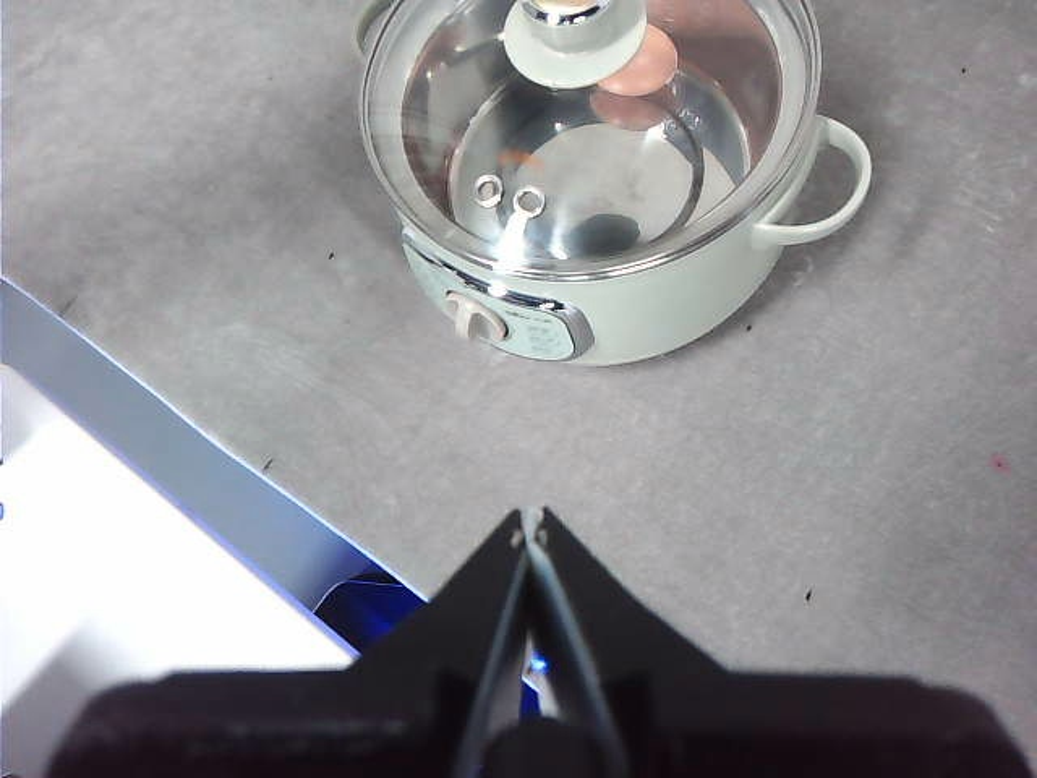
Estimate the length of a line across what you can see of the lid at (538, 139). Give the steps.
True size ≈ 22.7 cm
Opposite edges: (365, 139), (802, 139)
Size in pixels = 802 - 365 = 437 px
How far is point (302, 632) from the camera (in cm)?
45.4
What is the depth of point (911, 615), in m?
0.400
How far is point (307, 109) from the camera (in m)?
0.586
